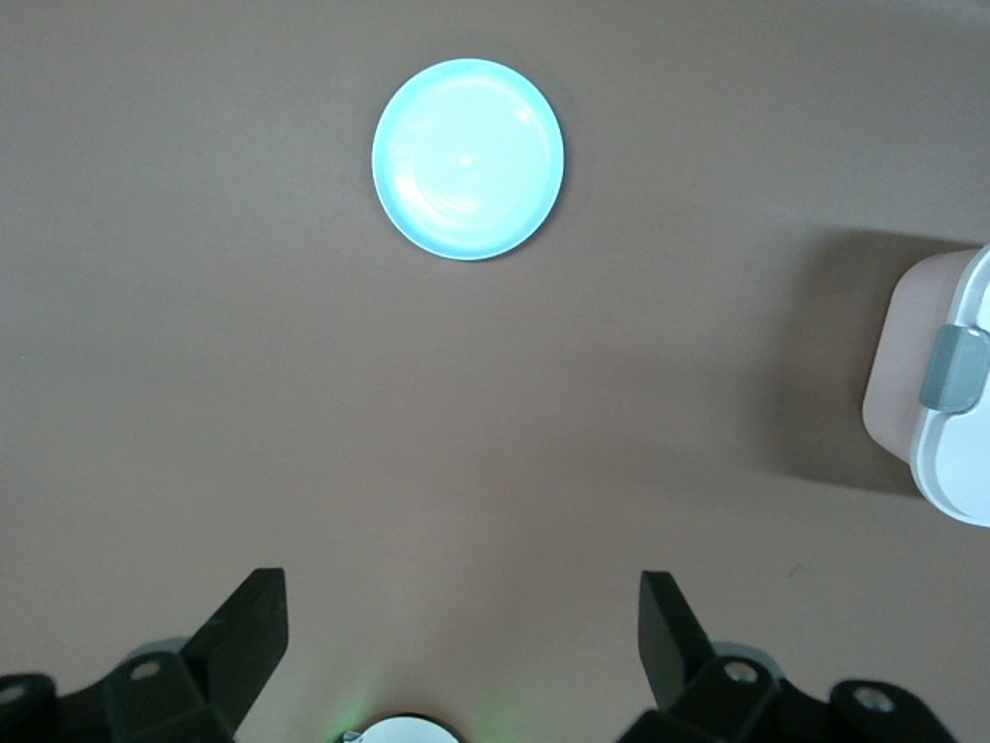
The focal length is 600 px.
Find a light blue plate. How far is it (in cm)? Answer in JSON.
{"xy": [469, 143], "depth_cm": 58.1}
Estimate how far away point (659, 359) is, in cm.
61.2
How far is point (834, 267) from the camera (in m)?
0.584
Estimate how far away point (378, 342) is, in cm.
62.9
